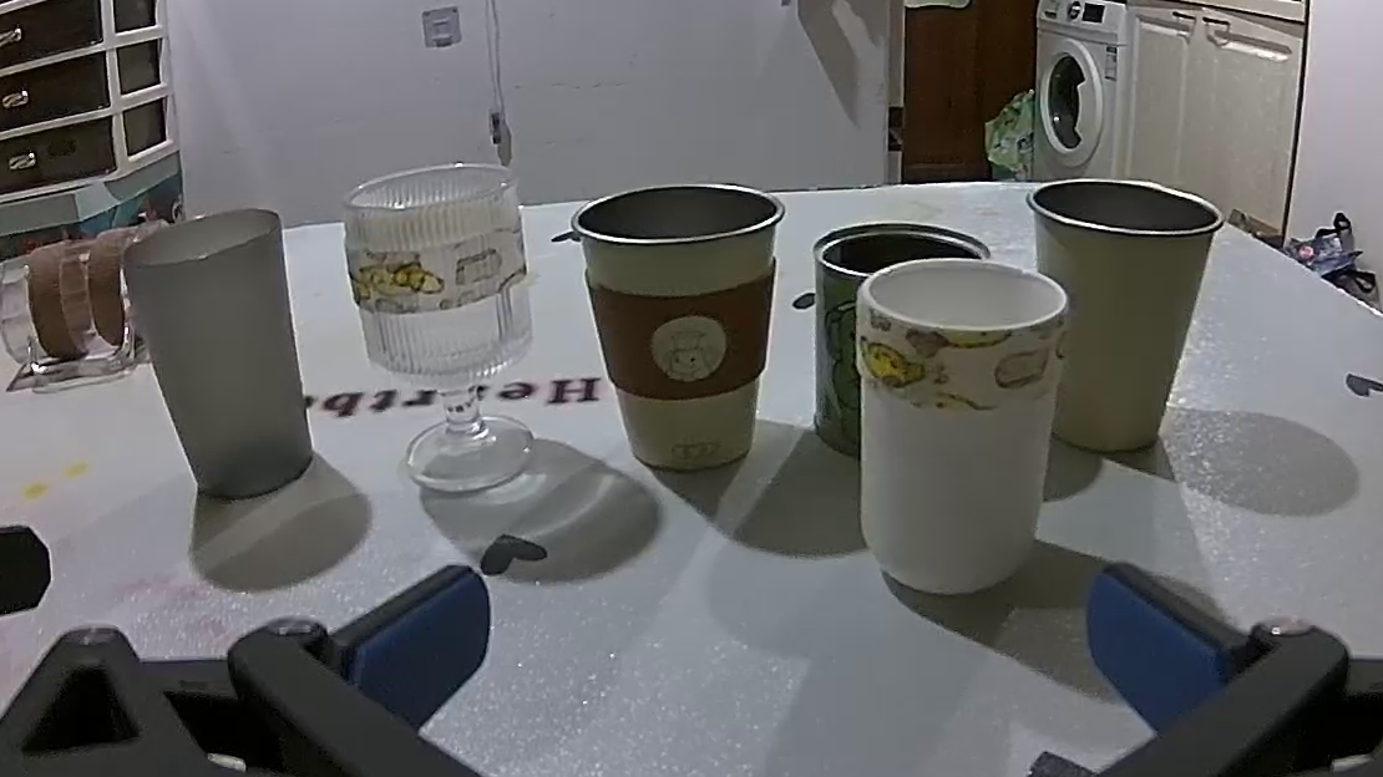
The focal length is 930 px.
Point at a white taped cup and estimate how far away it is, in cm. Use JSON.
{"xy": [958, 421], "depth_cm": 26.3}
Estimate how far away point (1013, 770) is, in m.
0.231
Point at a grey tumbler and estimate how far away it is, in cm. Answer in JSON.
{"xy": [219, 353], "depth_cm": 32.1}
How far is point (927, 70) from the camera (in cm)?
339.6
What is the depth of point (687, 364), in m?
0.353
